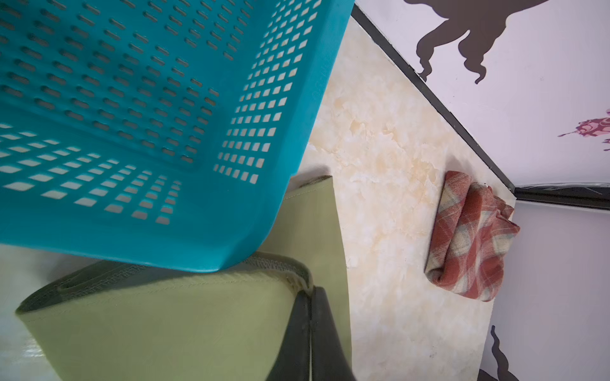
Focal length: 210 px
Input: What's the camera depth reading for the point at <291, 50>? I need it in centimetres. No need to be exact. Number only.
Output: 16
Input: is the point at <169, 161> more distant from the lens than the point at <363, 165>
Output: no
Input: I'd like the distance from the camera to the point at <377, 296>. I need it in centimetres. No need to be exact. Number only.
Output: 34
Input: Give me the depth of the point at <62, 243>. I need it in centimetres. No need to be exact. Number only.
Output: 8
